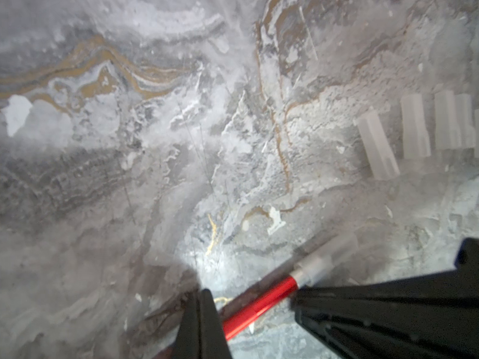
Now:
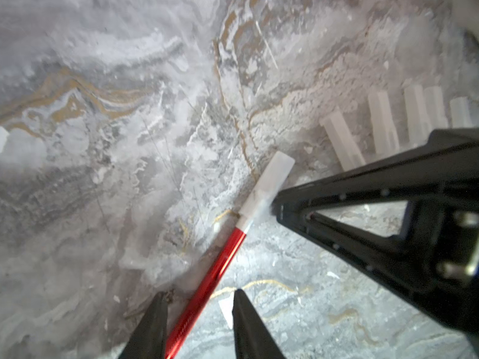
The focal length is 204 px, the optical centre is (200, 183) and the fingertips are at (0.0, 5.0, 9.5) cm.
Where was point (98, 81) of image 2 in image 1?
[134, 55]
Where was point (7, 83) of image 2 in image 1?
[33, 47]
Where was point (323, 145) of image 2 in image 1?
[354, 146]
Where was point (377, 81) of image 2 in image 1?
[410, 83]
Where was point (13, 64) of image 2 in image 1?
[42, 25]
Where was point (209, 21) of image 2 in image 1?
[253, 0]
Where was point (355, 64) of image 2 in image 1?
[391, 64]
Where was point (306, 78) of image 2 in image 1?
[344, 74]
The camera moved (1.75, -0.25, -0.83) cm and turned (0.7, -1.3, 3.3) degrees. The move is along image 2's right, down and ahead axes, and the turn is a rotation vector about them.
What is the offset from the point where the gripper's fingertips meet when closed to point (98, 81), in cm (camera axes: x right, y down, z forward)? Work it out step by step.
Match in image 1: (134, 55)
Lens distortion: small
With the camera's turn undone = (134, 55) rotated by (-0.7, 1.3, -3.3) degrees = (132, 63)
Shift in x = 132 - 98 = 34 px
Pixels from centre = 132 - 200 = -68 px
Depth = (focal length * move right - pixels from centre * move ahead) / shift = (204 * 1.75 - (-68) * (-0.83)) / 34 = (357 - 56.44) / 34 = 300.56 / 34 = 8.8 cm
Right of the camera ≈ -4.4 cm
Down from the camera ≈ -4.2 cm
Offset = (right, down, depth) - fingertips = (-4.4, -4.2, 8.8) - (0.0, 5.0, 9.5) = (-4.4, -9.2, -0.7) cm
Would the fingertips close on that exact spot? no
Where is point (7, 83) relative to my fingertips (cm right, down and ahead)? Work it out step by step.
Match in image 1: (33, 47)
Lens distortion: small
With the camera's turn undone = (33, 47) rotated by (-0.7, 1.3, -3.3) degrees = (35, 62)
Shift in x = 35 - 7 = 28 px
Pixels from centre = 35 - 200 = -165 px
Depth = (focal length * move right - pixels from centre * move ahead) / shift = (204 * 1.75 - (-165) * (-0.83)) / 28 = (357 - 136.95) / 28 = 220.05 / 28 = 7.9 cm
Right of the camera ≈ -7.4 cm
Down from the camera ≈ -3.6 cm
Offset = (right, down, depth) - fingertips = (-7.4, -3.6, 7.9) - (0.0, 5.0, 9.5) = (-7.4, -8.6, -1.6) cm
Would the fingertips close on that exact spot? no
